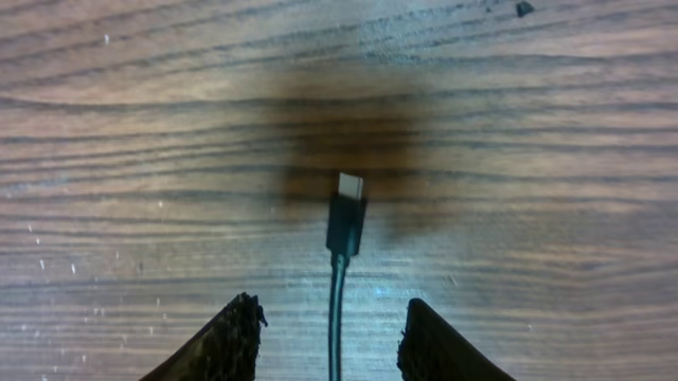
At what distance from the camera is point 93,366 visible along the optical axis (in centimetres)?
14.7

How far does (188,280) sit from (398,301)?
3.18 inches

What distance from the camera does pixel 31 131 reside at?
0.12 meters

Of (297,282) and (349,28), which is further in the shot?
(297,282)

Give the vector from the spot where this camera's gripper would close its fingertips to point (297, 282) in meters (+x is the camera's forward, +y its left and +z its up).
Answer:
(0.033, 0.014, 0.000)

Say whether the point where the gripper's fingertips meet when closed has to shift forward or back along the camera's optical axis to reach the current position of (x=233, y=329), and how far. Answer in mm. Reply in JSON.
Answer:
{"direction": "back", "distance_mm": 24}

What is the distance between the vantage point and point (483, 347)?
129 mm

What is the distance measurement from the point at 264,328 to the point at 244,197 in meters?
0.05

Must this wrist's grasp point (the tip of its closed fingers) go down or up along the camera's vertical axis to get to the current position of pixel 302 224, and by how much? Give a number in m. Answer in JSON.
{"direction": "up", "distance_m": 0.022}

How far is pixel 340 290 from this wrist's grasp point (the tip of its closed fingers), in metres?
0.03

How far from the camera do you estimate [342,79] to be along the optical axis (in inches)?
4.27

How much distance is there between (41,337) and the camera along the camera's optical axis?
0.14 m

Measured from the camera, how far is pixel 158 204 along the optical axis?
12.5cm

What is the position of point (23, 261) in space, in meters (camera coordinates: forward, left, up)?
(0.136, 0.125, -0.029)

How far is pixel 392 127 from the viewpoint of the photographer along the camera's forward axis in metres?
0.11

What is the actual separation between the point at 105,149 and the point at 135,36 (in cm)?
4.1

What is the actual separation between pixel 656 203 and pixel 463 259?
6.3 centimetres

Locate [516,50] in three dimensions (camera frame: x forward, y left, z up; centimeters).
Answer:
(10.2, -5.4, 4.2)

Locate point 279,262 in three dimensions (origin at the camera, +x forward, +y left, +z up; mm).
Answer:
(127, 21, -27)

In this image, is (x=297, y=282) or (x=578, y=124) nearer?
(x=578, y=124)

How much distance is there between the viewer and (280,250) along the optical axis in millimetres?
125

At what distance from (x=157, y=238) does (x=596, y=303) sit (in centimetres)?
16.2

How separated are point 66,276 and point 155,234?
45 mm

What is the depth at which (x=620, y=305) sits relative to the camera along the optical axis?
121mm

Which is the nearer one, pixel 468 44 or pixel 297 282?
pixel 468 44
